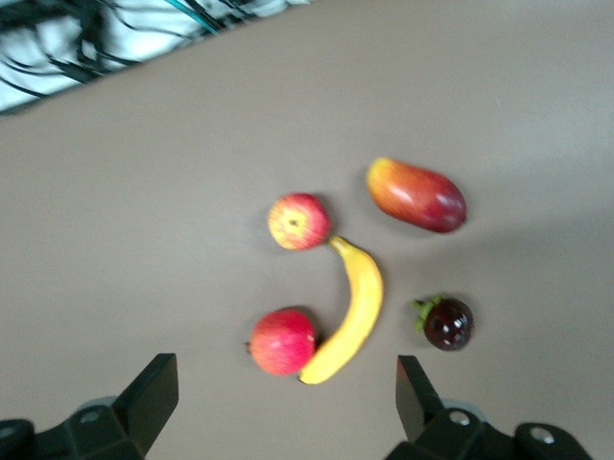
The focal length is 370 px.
the small red apple at column 282, row 342 real width: 0.080 m
sensor-to-small red apple at column 282, row 342 distance: 0.429 m
